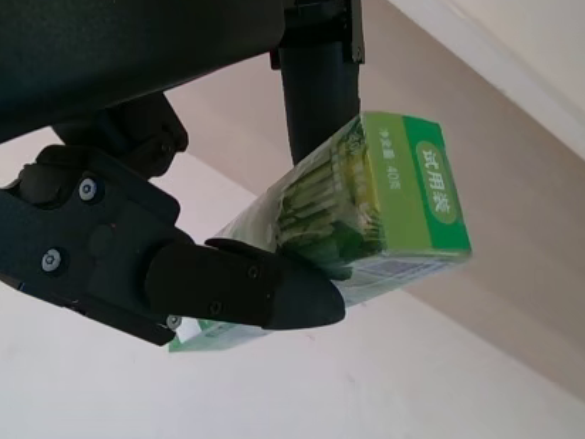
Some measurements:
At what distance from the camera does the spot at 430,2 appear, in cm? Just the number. 52.8
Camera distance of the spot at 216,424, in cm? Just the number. 35.0
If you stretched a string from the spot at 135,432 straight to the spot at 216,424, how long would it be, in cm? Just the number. 5.5
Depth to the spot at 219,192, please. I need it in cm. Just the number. 50.3
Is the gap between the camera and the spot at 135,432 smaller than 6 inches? no
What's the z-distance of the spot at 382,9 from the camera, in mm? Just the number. 585
